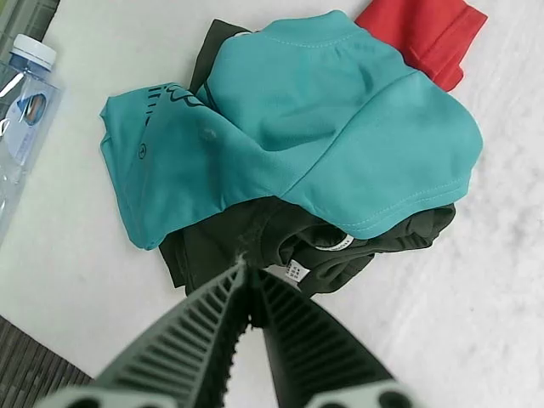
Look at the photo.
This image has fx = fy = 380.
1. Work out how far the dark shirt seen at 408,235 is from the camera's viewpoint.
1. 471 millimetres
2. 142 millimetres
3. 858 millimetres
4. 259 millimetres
4
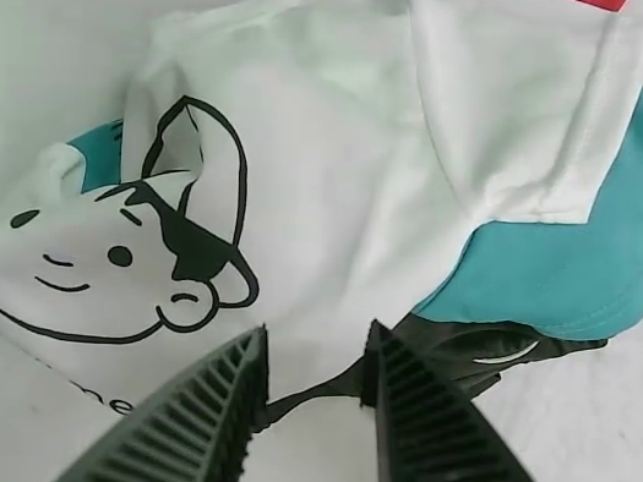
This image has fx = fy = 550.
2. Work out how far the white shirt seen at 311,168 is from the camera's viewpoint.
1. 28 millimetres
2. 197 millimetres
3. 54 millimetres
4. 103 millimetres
2
